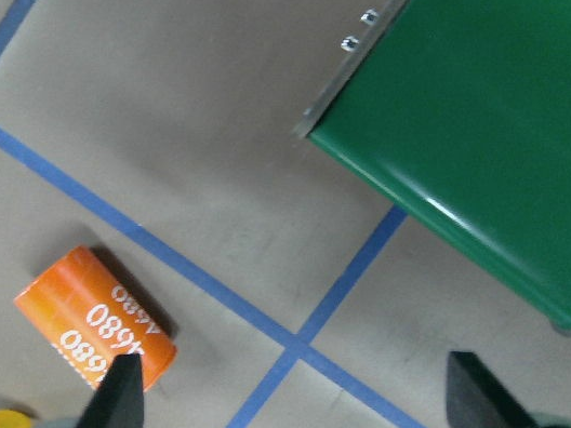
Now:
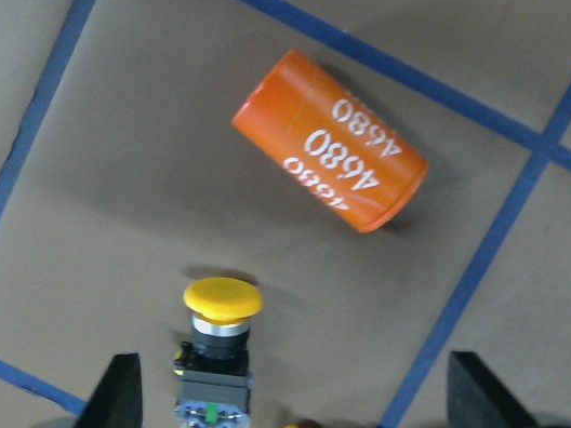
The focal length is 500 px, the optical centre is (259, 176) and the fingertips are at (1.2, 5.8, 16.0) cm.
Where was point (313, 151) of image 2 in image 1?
[67, 345]
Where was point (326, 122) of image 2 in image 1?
[78, 325]
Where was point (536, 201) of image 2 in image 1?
[285, 390]
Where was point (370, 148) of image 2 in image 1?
[114, 350]
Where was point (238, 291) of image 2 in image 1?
out of view
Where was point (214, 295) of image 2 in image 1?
out of view
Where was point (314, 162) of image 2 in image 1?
[68, 353]
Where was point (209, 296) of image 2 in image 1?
out of view
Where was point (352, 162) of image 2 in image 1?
[96, 360]
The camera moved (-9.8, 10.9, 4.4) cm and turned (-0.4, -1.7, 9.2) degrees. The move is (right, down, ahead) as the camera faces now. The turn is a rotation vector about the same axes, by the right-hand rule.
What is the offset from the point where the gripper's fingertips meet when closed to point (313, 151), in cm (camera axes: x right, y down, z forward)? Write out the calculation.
In image 1: (67, 345)
Lens distortion: small
With the camera's turn undone = (67, 345) rotated by (0.4, 1.7, -9.2) degrees = (113, 366)
Shift in y = 366 - 151 = 215 px
Pixels from centre = 366 - 176 = 190 px
Depth = (focal length * move down - pixels from centre * move ahead) / shift = (500 * 10.9 - 190 * 4.4) / 215 = (5450 - 836) / 215 = 4614 / 215 = 21.5 cm
Right of the camera = (x - centre x) * depth / focal length = (313 - 259) * 21.5 / 500 = 2.3 cm
Down from the camera = (y - centre y) * depth / focal length = (151 - 176) * 21.5 / 500 = -1.1 cm
Offset = (right, down, depth) - fingertips = (2.3, -1.1, 21.5) - (1.2, 5.8, 16.0) = (1.1, -6.9, 5.5) cm
Would the fingertips close on that exact spot? no
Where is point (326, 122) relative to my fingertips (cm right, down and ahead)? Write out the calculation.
In image 1: (78, 325)
Lens distortion: small
With the camera's turn undone = (78, 325) rotated by (0.4, 1.7, -9.2) degrees = (120, 345)
Shift in y = 345 - 122 = 223 px
Pixels from centre = 345 - 176 = 169 px
Depth = (focal length * move down - pixels from centre * move ahead) / shift = (500 * 10.9 - 169 * 4.4) / 223 = (5450 - 743.6) / 223 = 4706.4 / 223 = 21.1 cm
Right of the camera = (x - centre x) * depth / focal length = (326 - 259) * 21.1 / 500 = 2.8 cm
Down from the camera = (y - centre y) * depth / focal length = (122 - 176) * 21.1 / 500 = -2.3 cm
Offset = (right, down, depth) - fingertips = (2.8, -2.3, 21.1) - (1.2, 5.8, 16.0) = (1.6, -8.1, 5.1) cm
Would the fingertips close on that exact spot? no
